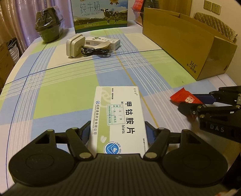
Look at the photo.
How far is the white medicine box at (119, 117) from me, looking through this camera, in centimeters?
around 14.1cm
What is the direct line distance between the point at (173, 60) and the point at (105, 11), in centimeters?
around 39.3cm
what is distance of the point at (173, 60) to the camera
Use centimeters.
around 30.1cm
